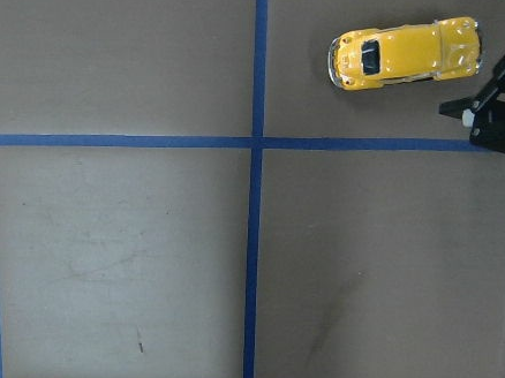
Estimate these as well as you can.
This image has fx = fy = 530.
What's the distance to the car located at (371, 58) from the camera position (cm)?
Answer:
The depth is 40.2cm.
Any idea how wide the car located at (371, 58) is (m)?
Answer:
That'd be about 0.041m.
